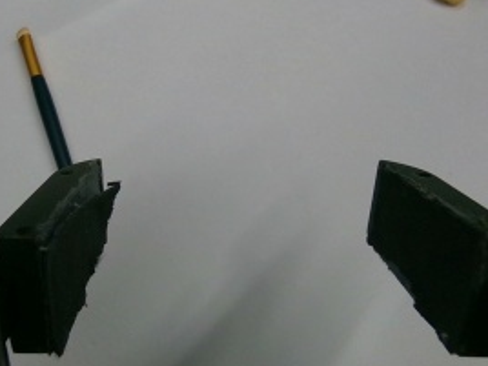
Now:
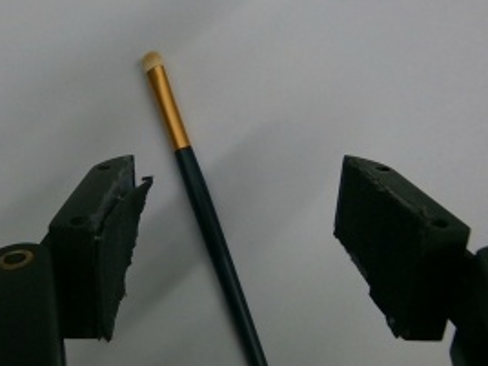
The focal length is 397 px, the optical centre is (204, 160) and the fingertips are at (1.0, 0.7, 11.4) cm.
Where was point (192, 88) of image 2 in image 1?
[52, 49]
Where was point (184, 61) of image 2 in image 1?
[50, 39]
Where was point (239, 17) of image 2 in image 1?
[94, 14]
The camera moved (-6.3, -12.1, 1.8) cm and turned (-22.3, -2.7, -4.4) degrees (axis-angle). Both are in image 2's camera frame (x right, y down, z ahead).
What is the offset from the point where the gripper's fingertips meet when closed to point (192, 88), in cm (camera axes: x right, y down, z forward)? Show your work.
In image 1: (52, 49)
Lens distortion: small
Corrected for the turn = (52, 49) rotated by (22.3, 2.7, 4.4) degrees = (59, -159)
Disparity in y = -159 − 88 = -247 px
Pixels from centre = -159 − 160 = -319 px
Depth = (focal length × move down − pixels from centre × move ahead) ÷ disparity = (397 × (-12.1) − (-319) × 1.8) ÷ (-247) = (-4803.7 − (-574.2)) ÷ (-247) = -4229.5 ÷ (-247) = 17.1 cm
Right of the camera = (x − centre x) × depth ÷ focal length = (192 − 204) × 17.1 ÷ 397 = -0.5 cm
Down from the camera = (y − centre y) × depth ÷ focal length = (88 − 160) × 17.1 ÷ 397 = -3.1 cm
Offset = (right, down, depth) − fingertips = (-0.5, -3.1, 17.1) − (1.0, 0.7, 11.4) = (-1.5, -3.8, 5.7) cm
If I closed now, would that point be between the fingertips? no
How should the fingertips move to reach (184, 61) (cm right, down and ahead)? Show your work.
In image 1: (50, 39)
Lens distortion: small
Corrected for the turn = (50, 39) rotated by (22.3, 2.7, 4.4) degrees = (56, -174)
Disparity in y = -174 − 61 = -235 px
Pixels from centre = -174 − 160 = -334 px
Depth = (focal length × move down − pixels from centre × move ahead) ÷ disparity = (397 × (-12.1) − (-334) × 1.8) ÷ (-235) = (-4803.7 − (-601.2)) ÷ (-235) = -4202.5 ÷ (-235) = 17.9 cm
Right of the camera = (x − centre x) × depth ÷ focal length = (184 − 204) × 17.9 ÷ 397 = -0.9 cm
Down from the camera = (y − centre y) × depth ÷ focal length = (61 − 160) × 17.9 ÷ 397 = -4.5 cm
Offset = (right, down, depth) − fingertips = (-0.9, -4.5, 17.9) − (1.0, 0.7, 11.4) = (-1.9, -5.2, 6.5) cm
If I closed now, would that point be between the fingertips? no
